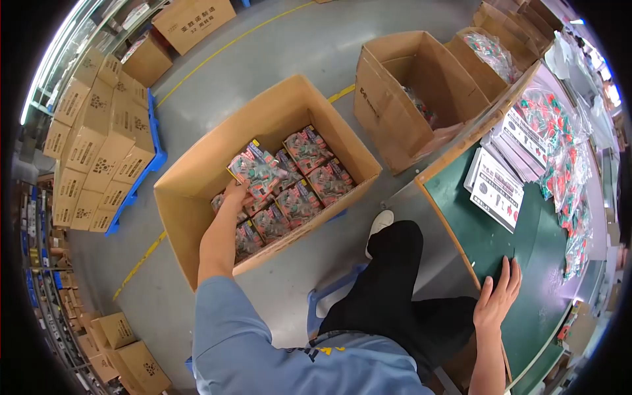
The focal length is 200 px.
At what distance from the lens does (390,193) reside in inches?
45.11

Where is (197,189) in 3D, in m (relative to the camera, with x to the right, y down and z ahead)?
(-0.447, -0.026, 0.622)

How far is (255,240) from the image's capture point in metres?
0.805

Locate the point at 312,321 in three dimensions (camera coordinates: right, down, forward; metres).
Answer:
(-0.048, 0.518, 0.732)

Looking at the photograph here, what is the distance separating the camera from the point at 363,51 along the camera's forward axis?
635mm

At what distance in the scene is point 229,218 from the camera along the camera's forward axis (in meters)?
0.491

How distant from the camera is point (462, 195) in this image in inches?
12.05

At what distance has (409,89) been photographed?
1013 millimetres

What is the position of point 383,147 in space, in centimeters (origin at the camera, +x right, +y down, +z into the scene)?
(30.7, -25.3, 98.1)

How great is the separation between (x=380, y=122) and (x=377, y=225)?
0.532 metres

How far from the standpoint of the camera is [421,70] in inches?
34.47

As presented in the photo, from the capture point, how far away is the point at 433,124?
0.931 meters

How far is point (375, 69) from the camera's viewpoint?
633 mm
